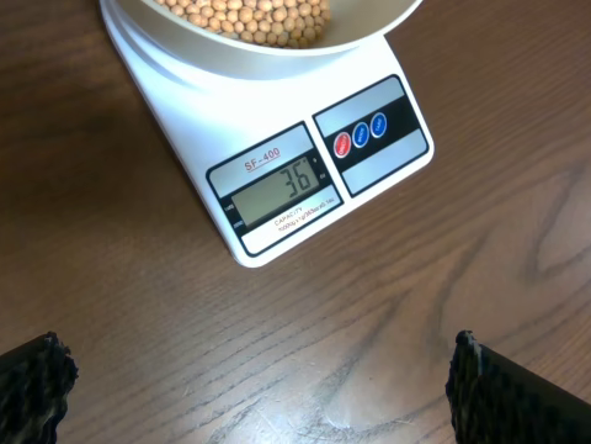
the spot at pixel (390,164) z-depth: 257 mm
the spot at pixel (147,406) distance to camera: 209 mm
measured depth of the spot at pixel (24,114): 206 mm
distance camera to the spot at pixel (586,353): 309 mm
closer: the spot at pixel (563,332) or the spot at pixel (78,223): The spot at pixel (78,223)
